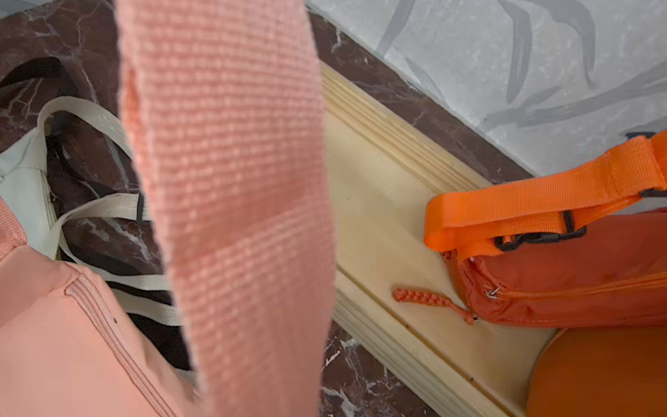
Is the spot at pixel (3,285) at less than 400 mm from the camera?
yes
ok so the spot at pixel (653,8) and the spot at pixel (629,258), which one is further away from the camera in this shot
the spot at pixel (653,8)
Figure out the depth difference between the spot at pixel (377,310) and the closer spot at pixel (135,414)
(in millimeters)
around 129 mm
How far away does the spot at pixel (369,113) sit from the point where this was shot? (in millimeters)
around 510 mm
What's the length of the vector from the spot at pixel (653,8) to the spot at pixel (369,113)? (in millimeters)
around 317 mm
